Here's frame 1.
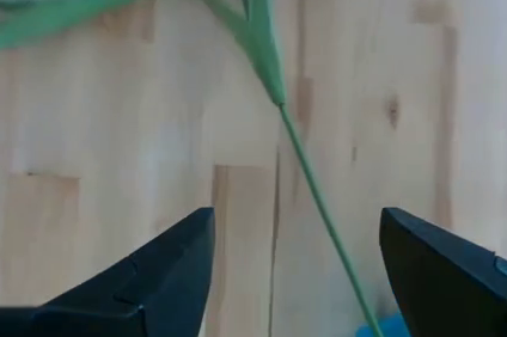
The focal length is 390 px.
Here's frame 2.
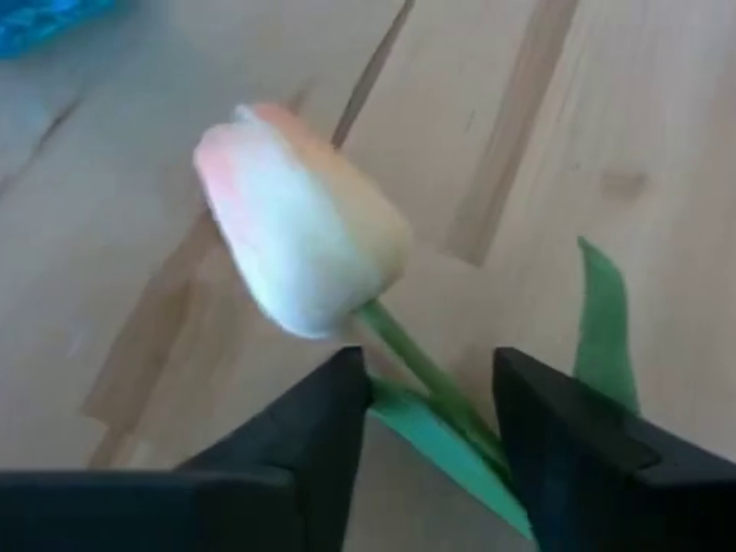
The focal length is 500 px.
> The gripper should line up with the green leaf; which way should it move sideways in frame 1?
left
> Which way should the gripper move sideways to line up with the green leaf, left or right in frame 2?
right
